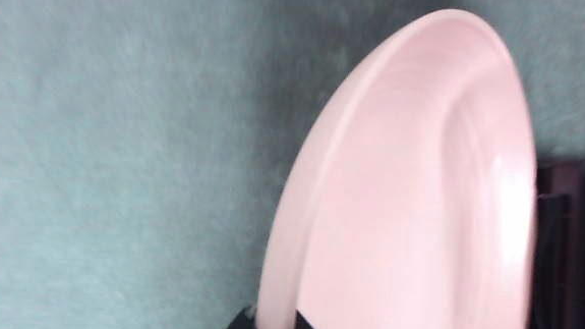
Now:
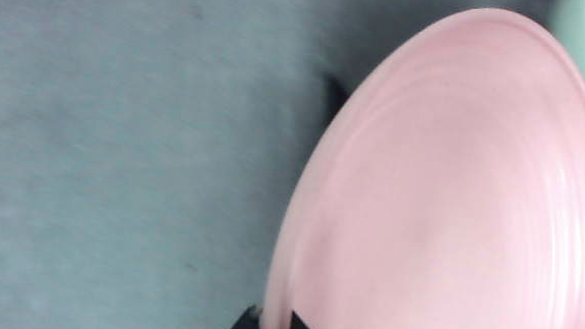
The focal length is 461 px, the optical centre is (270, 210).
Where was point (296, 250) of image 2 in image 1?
moved
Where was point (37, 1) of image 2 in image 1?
out of view
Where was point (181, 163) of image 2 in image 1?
[109, 204]
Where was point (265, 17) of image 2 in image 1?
out of view
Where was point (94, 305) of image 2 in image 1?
out of view
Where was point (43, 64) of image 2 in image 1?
out of view
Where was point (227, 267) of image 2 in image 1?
out of view
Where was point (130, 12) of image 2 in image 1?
out of view
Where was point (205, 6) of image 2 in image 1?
out of view
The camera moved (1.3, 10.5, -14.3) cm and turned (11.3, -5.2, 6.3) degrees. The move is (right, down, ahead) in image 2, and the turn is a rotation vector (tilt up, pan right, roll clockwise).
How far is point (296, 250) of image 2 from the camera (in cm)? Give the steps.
In image 1: it moved, so can't triangulate
Depth ≈ 11.2 cm
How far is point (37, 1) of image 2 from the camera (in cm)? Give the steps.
In image 1: out of view, so can't triangulate
Depth ≈ 47.9 cm
